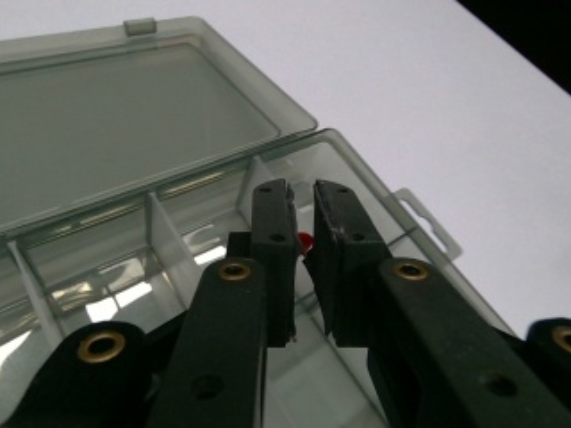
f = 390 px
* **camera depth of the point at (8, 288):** 149 millimeters
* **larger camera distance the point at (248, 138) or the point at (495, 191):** the point at (495, 191)
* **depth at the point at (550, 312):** 224 millimeters
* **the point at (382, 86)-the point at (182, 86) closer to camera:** the point at (182, 86)
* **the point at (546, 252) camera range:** 252 millimeters
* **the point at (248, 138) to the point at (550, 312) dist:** 201 millimeters
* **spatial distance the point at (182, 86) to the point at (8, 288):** 144 millimeters
